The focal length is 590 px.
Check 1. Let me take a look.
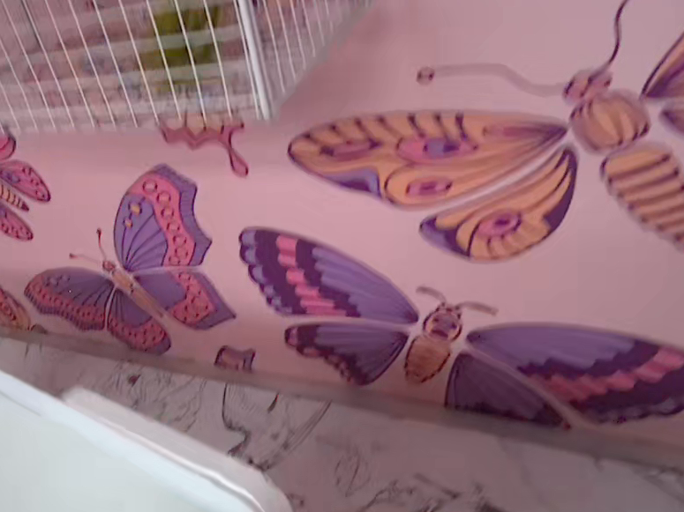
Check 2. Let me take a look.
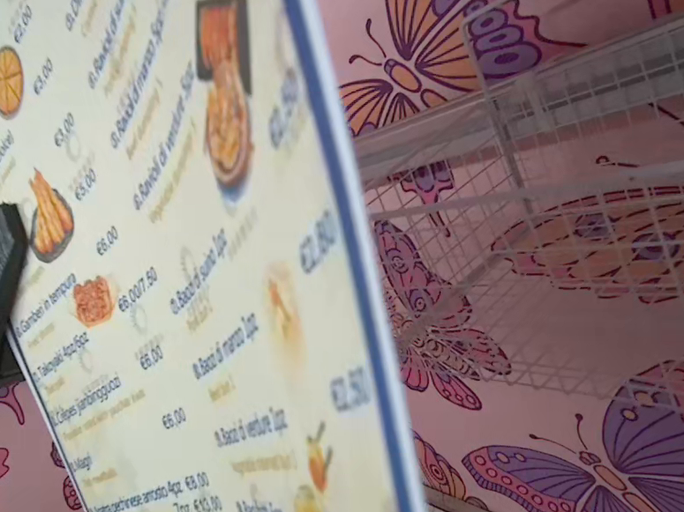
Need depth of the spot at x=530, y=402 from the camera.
About 56.1 cm.
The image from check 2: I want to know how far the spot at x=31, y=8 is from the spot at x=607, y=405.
~47.9 cm
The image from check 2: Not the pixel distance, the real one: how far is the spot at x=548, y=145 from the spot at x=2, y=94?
Just about 33.9 cm.
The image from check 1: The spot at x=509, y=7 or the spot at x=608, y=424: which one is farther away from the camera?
The spot at x=608, y=424 is further away.
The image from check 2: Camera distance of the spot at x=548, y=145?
Its depth is about 42.6 cm.
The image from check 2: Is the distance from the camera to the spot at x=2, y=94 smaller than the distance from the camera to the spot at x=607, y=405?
Yes
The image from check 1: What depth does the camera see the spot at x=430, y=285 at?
Approximately 50.7 cm.
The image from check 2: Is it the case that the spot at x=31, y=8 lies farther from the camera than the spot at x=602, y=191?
No
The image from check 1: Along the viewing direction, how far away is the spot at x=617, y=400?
Looks like 50.8 cm.
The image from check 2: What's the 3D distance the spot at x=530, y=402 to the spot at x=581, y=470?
About 6.9 cm, straight-line.
